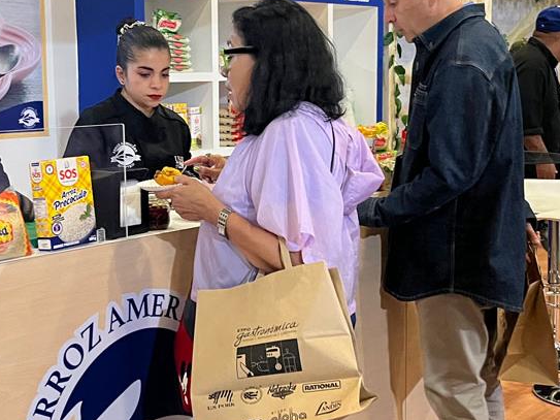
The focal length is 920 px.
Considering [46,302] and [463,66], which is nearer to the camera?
[46,302]

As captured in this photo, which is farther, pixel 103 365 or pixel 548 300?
pixel 548 300

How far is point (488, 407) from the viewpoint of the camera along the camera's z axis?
2.86 m

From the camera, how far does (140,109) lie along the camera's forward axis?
11.6 feet

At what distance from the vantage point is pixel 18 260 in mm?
1819

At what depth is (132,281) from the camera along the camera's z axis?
6.81ft

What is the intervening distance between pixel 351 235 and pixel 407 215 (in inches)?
16.0

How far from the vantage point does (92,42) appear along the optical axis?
475 cm

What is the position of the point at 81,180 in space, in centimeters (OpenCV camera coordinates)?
(-42, -6, 196)

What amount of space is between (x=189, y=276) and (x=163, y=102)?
10.5 ft

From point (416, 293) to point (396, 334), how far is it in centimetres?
40

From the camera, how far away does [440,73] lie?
8.04 feet

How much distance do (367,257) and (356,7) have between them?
3.56 m

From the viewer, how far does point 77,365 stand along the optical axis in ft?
6.39

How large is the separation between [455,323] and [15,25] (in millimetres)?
2970

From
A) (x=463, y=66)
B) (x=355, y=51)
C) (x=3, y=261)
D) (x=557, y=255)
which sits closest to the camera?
(x=3, y=261)

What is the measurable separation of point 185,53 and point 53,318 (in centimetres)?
343

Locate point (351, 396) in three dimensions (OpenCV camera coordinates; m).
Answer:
(0.14, 0.36, 1.76)

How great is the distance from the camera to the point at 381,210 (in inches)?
99.4

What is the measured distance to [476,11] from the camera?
101 inches

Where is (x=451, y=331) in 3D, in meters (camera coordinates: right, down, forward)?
(0.48, 0.34, 2.62)

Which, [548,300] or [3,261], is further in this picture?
[548,300]

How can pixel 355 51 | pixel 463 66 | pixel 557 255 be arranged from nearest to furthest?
pixel 463 66, pixel 557 255, pixel 355 51
